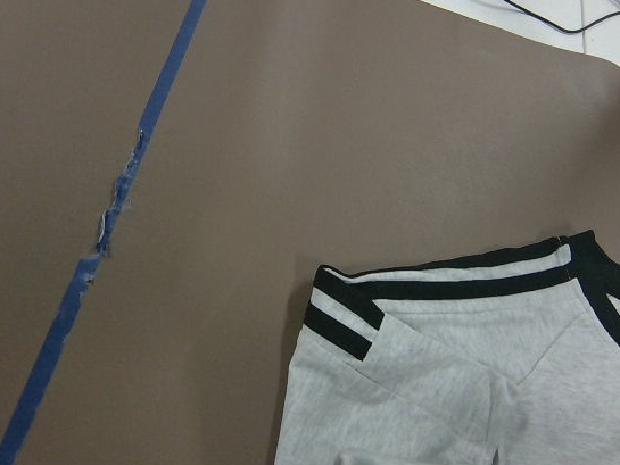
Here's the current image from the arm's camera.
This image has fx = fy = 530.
<question>Who's farther from the camera here, point (494,48) or the striped sleeve at pixel (397,293)?
(A) point (494,48)
(B) the striped sleeve at pixel (397,293)</question>
<answer>(A)</answer>
<question>Who's farther from the camera here, point (98,330) or point (404,40)?
(A) point (404,40)
(B) point (98,330)</question>
<answer>(A)</answer>
<question>Tell me the distance between the striped sleeve at pixel (397,293) and point (494,48).
(A) 5.7 inches
(B) 16.0 inches
(C) 26.9 inches
(D) 9.5 inches</question>
<answer>(D)</answer>
